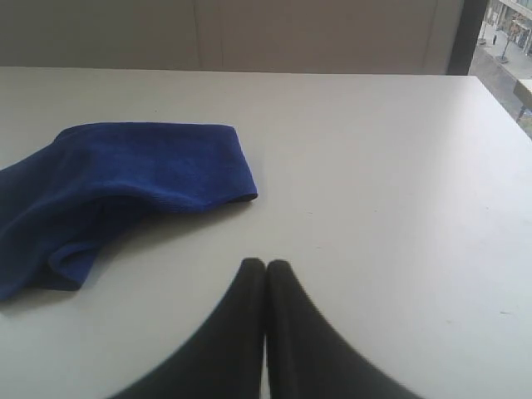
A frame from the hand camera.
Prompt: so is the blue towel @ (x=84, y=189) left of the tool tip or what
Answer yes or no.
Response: yes

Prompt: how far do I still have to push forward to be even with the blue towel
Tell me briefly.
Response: That'd be 21.3 cm.

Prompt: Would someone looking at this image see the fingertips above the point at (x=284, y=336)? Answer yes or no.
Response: Yes.

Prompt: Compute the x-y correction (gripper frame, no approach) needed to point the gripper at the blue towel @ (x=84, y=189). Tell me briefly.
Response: You'd move 14.4 cm to the left and 5.0 cm down.

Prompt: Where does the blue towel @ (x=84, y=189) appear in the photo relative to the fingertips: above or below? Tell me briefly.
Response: The blue towel @ (x=84, y=189) appears above the fingertips in the photo.

